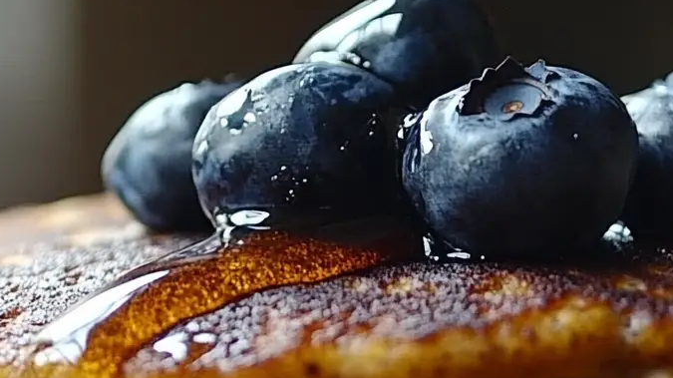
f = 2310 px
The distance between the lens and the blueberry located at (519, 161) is 16.5 cm.
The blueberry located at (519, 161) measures 1.7 cm across.
